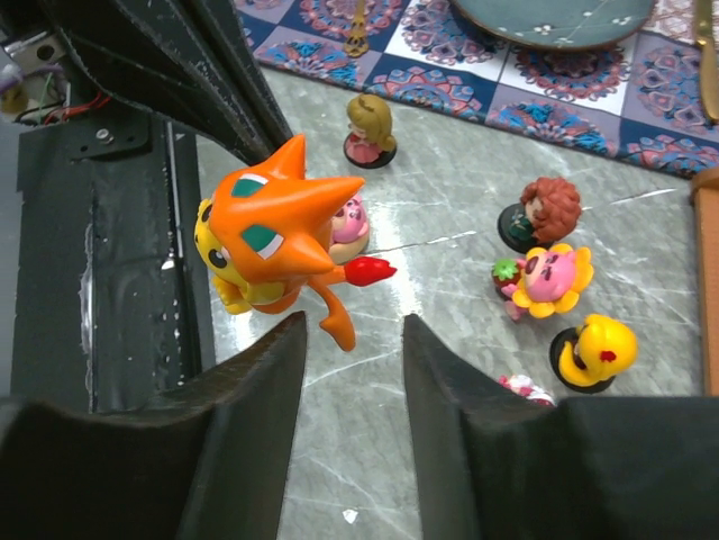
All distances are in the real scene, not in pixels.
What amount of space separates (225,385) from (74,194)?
0.368 metres

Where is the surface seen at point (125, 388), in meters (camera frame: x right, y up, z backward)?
(-0.169, -0.084, -0.305)

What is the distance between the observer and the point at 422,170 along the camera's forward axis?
380 millimetres

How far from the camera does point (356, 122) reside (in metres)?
0.342

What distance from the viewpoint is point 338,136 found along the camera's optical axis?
39.7 centimetres

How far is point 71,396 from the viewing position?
0.988ft

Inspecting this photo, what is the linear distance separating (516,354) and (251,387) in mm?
266

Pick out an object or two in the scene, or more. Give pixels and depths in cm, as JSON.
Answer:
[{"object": "pink toy", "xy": [354, 221], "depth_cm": 32.2}]

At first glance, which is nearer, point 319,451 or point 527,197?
point 319,451

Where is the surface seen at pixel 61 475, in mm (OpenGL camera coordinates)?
(-26, -18, -37)

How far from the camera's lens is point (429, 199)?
0.368 meters

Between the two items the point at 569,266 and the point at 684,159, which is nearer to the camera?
the point at 569,266

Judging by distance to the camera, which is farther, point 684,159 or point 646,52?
point 646,52

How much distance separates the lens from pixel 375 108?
0.337m

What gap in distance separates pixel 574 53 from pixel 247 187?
439 mm

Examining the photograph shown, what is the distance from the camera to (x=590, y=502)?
1.17 inches

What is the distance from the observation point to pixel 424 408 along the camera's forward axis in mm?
87

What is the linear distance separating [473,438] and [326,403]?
0.269 m
